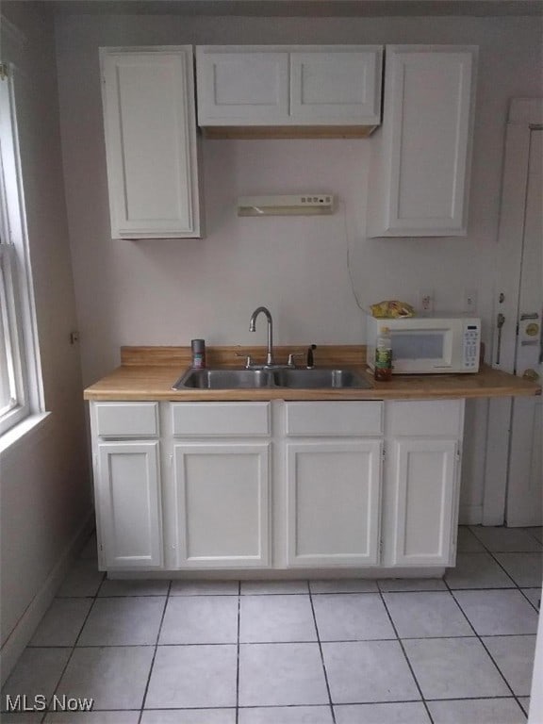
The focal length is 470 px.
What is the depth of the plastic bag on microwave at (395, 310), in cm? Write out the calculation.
Edge pixels: (370, 309), (414, 309)
Real span ~ 21.3 cm
Apparent span = 414 - 370 = 44 px
Distance = focal length * real span / apparent span = 470 * 21.3 / 44 = 227.5 cm
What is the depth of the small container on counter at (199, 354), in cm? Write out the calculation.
Edge pixels: (198, 338), (198, 369)
Real span ~ 15.2 cm
Apparent span = 369 - 338 = 31 px
Distance = focal length * real span / apparent span = 470 * 15.2 / 31 = 230.5 cm
